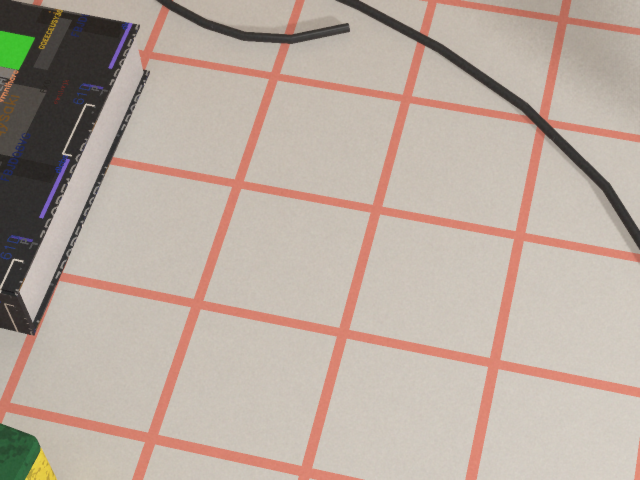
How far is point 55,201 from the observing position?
454 millimetres

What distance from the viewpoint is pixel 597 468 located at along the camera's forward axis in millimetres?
425

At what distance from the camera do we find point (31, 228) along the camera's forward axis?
1.471ft

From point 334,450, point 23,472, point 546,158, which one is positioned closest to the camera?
point 23,472

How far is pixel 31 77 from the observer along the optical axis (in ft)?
1.586

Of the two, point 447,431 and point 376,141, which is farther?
point 376,141

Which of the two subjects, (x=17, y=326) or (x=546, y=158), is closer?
(x=17, y=326)

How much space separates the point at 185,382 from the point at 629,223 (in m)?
0.162

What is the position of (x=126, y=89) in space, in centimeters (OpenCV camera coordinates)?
(-7.2, -5.6, 50.2)

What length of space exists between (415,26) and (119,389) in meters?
0.185

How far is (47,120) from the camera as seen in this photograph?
1.550ft

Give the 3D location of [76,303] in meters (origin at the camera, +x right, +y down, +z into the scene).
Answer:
(-0.083, 0.022, 0.464)

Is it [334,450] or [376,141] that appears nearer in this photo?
[334,450]

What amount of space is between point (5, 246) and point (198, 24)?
0.132 meters

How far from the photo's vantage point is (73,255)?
1.556 feet

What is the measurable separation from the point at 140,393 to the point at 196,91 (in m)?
0.127

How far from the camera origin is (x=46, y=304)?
46.3 cm

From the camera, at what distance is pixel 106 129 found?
0.490m

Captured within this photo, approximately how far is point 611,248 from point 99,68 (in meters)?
0.191

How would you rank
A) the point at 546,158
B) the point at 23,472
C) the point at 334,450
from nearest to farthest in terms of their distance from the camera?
the point at 23,472
the point at 334,450
the point at 546,158

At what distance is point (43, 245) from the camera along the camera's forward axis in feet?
1.489

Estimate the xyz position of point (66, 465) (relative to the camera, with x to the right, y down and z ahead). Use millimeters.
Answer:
(-81, 72, 431)

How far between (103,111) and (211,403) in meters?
0.115
